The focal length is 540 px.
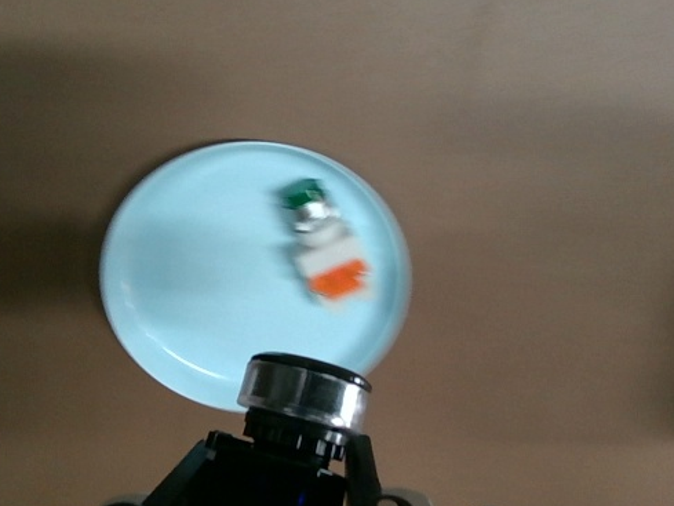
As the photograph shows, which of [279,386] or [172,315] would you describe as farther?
[172,315]

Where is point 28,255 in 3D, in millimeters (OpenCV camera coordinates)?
(-187, 2, 313)

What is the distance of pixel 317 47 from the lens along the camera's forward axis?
289mm

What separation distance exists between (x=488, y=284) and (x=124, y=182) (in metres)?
0.240

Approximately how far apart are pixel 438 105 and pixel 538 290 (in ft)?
0.484

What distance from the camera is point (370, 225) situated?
0.325 meters

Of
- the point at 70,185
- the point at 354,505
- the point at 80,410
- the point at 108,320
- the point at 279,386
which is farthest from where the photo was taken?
the point at 80,410

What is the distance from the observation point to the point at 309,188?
0.303 meters

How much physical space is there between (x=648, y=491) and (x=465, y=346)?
0.794 feet

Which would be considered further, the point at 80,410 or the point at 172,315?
the point at 80,410

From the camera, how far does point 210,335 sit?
1.144 feet

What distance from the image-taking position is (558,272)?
0.365 m

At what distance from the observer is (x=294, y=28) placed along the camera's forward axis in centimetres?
28.4

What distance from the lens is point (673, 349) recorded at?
40.5 centimetres

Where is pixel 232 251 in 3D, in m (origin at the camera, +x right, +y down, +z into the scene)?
(-0.065, -0.001, 0.327)

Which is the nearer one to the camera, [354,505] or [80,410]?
[354,505]

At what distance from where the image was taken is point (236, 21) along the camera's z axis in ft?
0.914

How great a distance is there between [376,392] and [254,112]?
0.701ft

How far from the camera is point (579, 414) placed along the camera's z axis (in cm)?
41.9

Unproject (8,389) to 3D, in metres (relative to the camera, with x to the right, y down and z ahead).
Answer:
(-0.222, 0.092, 0.347)

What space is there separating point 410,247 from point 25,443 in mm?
303

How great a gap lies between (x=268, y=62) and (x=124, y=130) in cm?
8.8

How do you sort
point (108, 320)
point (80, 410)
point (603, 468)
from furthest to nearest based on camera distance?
point (603, 468), point (80, 410), point (108, 320)
